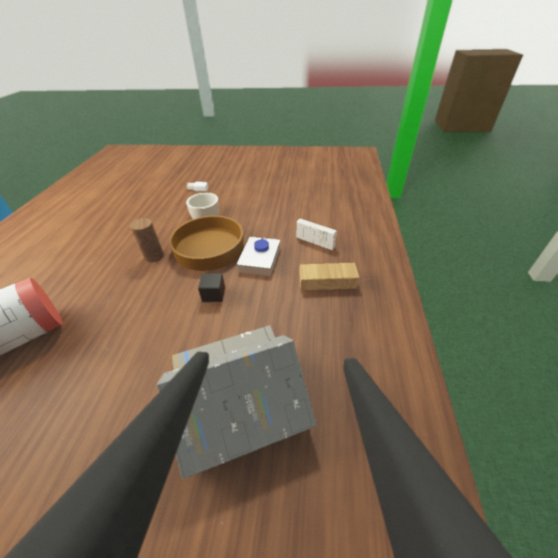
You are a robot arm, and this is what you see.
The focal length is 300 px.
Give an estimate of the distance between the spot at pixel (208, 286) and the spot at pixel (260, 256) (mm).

91

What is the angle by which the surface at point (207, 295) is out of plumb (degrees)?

0

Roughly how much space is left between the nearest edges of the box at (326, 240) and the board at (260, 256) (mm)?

37

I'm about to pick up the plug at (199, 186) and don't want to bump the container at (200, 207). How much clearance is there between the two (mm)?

63

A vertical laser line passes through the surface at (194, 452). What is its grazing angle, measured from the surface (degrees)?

46

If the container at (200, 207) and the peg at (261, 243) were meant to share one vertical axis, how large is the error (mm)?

159

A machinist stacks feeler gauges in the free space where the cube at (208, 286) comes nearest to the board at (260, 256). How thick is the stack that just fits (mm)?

33

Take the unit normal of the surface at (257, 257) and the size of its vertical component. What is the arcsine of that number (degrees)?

89

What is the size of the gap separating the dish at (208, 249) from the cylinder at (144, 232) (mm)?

14

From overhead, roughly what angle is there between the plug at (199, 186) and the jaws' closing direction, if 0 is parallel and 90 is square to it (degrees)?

5

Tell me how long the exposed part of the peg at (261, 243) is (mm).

7

